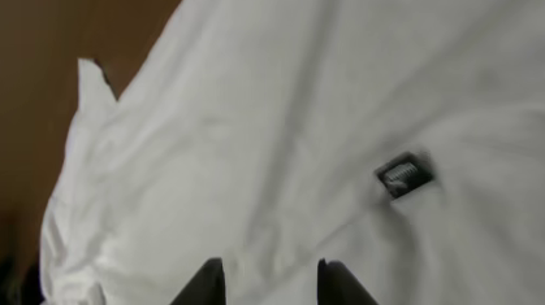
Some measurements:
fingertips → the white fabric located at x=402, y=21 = 10.7 centimetres
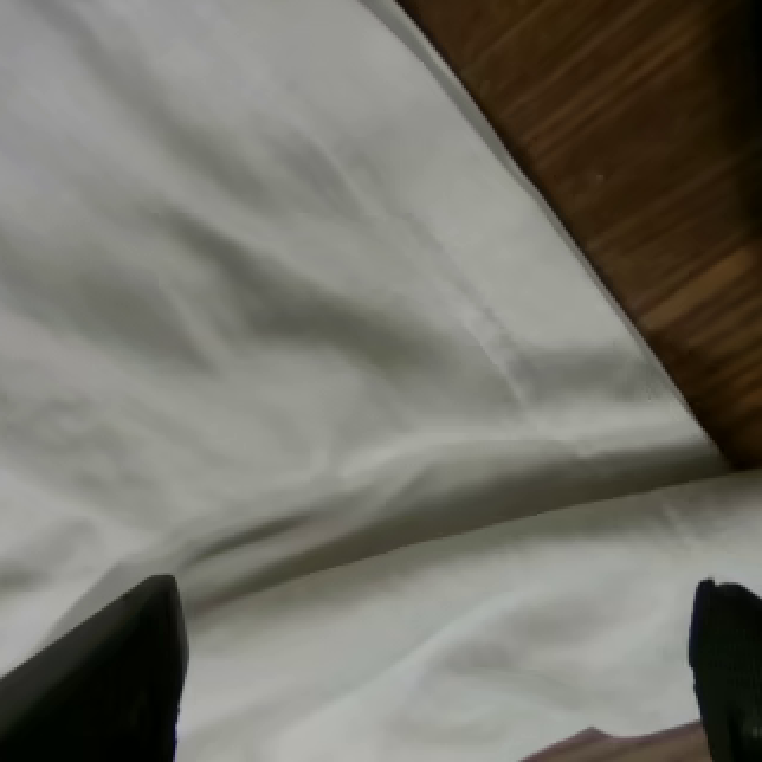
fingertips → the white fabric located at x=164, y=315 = 10.4 centimetres
